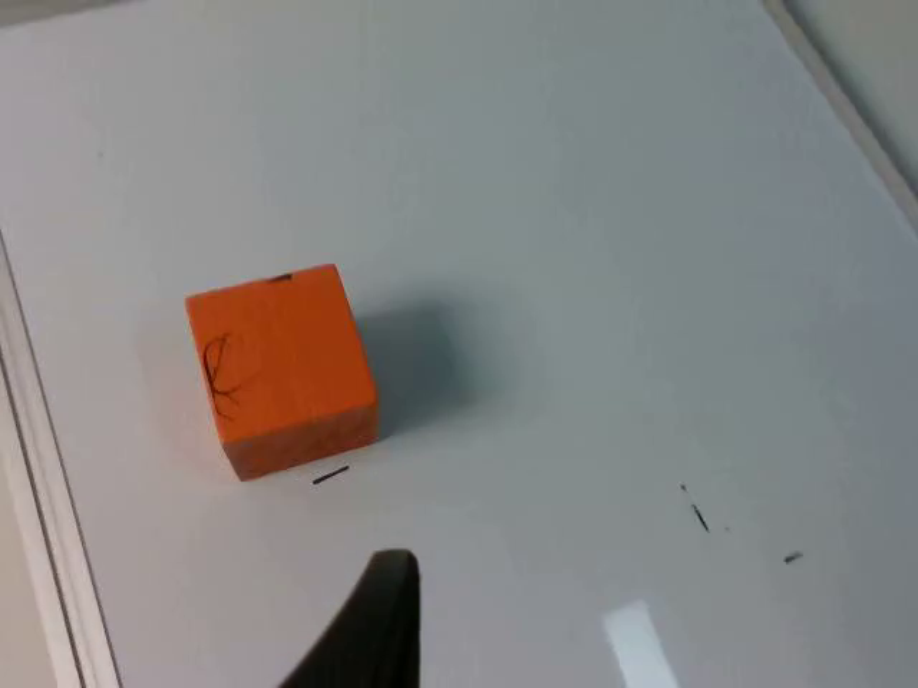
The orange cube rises 2.1 inches from the table.
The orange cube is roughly 1.9 inches across.
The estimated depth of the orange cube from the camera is 10.8 inches.
